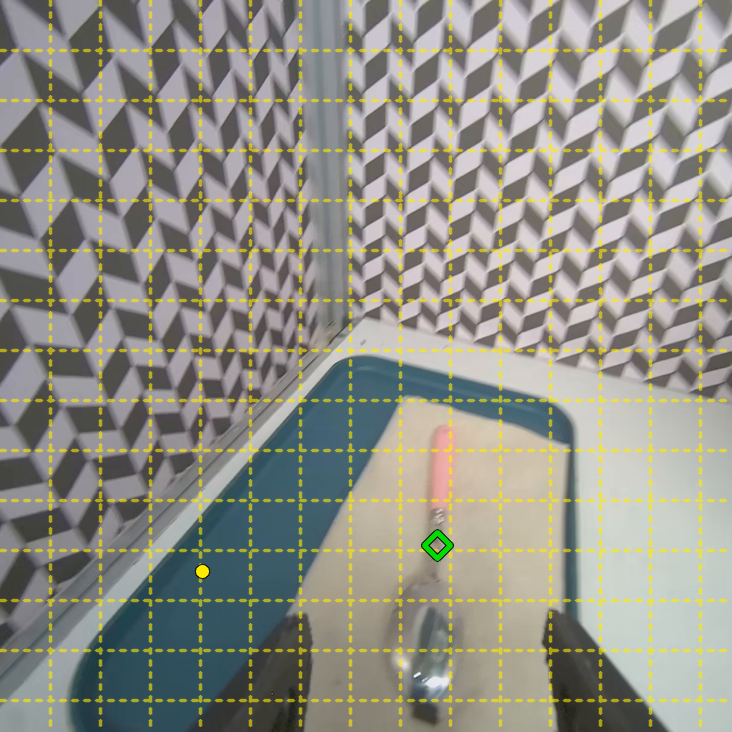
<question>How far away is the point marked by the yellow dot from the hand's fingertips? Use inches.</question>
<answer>~8.5 inches</answer>
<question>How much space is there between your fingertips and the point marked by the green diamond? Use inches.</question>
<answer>~6.3 inches</answer>
